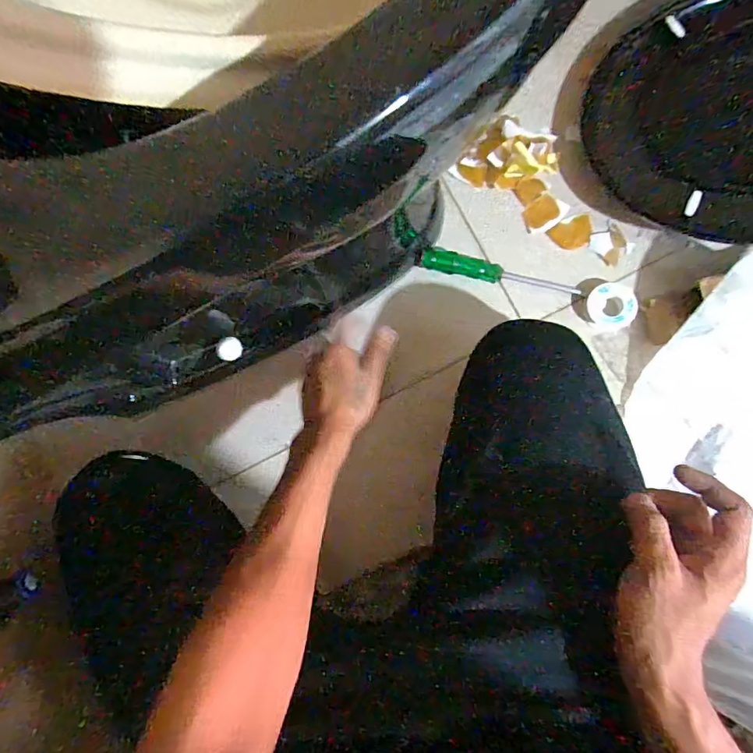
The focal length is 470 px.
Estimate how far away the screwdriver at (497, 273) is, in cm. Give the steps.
Edge pixels: (419, 255), (581, 296)
True size parallel to the image plane ≈ 19.3 cm
Size in the image = √((581 − 419)² + (296 − 255)²) = 167 px
Depth = focal length × true size / size in the image = 470 × 19.3 / 167 = 54.3 cm
